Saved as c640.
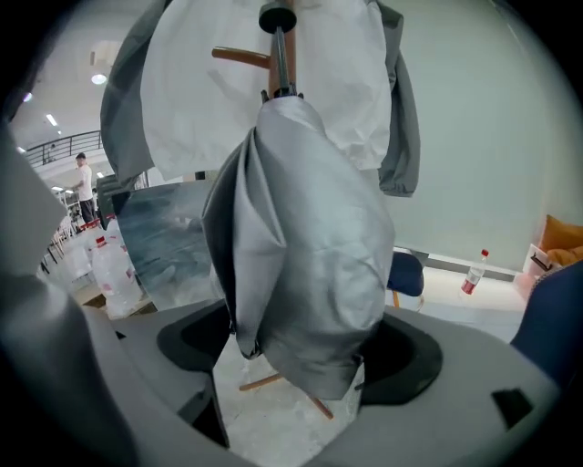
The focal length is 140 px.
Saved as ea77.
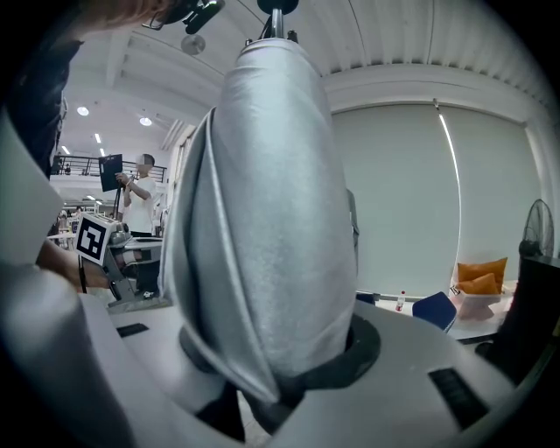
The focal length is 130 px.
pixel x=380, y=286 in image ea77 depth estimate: 110.0cm
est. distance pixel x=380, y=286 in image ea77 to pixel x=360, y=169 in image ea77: 122.4cm
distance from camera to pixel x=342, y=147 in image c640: 18.4cm
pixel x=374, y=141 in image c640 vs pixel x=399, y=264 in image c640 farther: pixel x=399, y=264 in image c640
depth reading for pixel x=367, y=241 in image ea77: 117.6cm
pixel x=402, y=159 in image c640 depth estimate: 21.3cm
